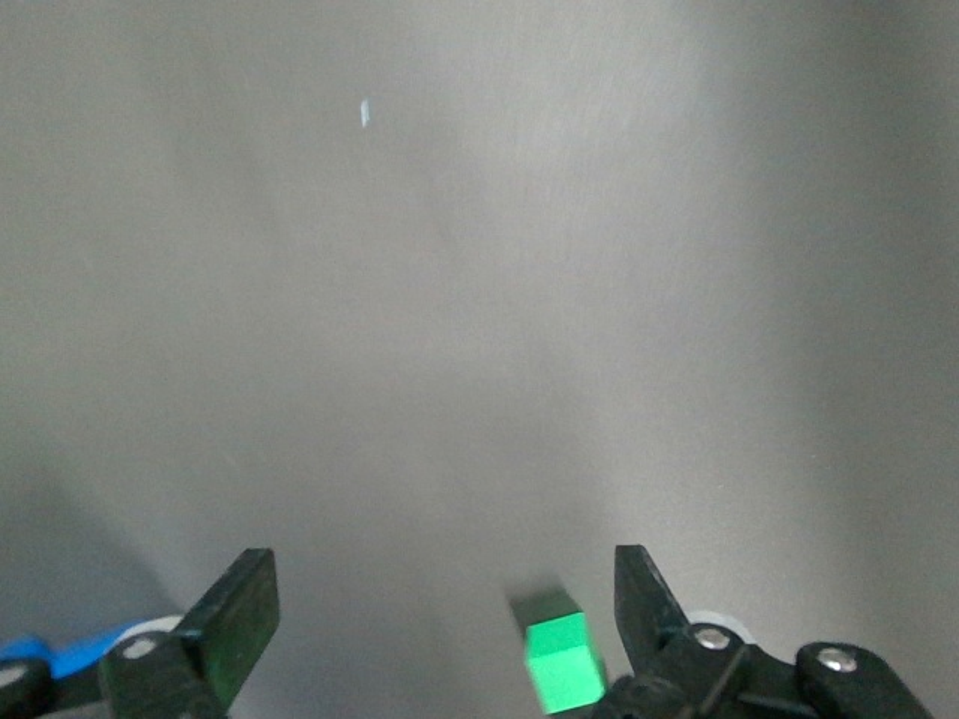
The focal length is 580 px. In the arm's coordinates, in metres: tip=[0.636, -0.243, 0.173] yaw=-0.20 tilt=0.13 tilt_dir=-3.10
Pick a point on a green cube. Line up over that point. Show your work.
Green cube: at (564, 665)
Going straight down, the gripper lands at: (505, 436)
Gap right in the image ≈ 0.035 m
Gap up in the image ≈ -0.121 m
Image right, in the arm's axes = (cos(yaw), sin(yaw)) = (cos(-0.20), sin(-0.20)) = (0.980, -0.199)
Image up, in the arm's axes = (-sin(yaw), cos(yaw)) = (0.199, 0.980)
Move = gap right × image right + gap up × image up = 0.035 × (0.980, -0.199) + (-0.121) × (0.199, 0.980) = (0.010, -0.126) m
Target = tip + move = (0.636, -0.243) + (0.010, -0.126) = (0.646, -0.369) m
Length of the move = √(0.010² + (-0.126)²) = 0.126 m
Lined up before the move (within 0.02 m)? 0.126 ≥ 0.02, so no
